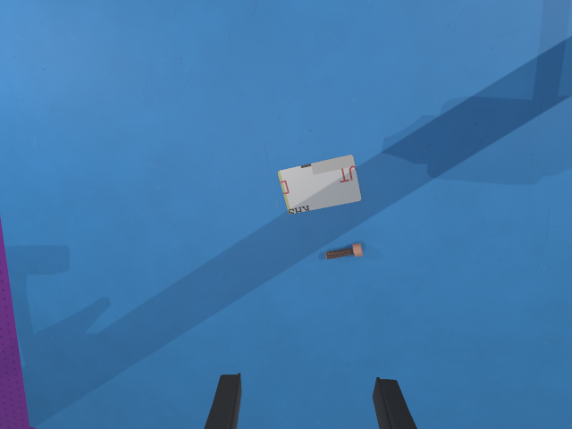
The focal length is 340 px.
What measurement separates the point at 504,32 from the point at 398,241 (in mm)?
226

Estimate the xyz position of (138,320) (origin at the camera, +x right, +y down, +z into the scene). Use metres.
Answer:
(-0.217, 0.156, 0.501)

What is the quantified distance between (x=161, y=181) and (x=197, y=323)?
20.9 cm

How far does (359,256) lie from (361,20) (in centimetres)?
25.2

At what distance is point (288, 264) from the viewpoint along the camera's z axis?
430mm

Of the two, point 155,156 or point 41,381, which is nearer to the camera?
point 155,156

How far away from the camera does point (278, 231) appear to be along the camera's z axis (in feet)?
1.360

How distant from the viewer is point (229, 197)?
1.339 feet

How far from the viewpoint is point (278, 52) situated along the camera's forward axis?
0.342m

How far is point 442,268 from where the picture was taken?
0.400m

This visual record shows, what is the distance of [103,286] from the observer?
0.488m

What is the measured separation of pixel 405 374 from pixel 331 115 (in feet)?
1.172

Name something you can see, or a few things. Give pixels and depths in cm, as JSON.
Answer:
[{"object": "bolt", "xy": [345, 252], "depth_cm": 40.0}, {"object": "card", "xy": [320, 184], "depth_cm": 38.5}]

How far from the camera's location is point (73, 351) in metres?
0.547

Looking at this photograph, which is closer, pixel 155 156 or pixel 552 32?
pixel 552 32

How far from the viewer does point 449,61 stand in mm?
323

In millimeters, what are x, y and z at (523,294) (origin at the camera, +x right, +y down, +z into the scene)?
(276, 93, 396)

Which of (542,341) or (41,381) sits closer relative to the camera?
(542,341)
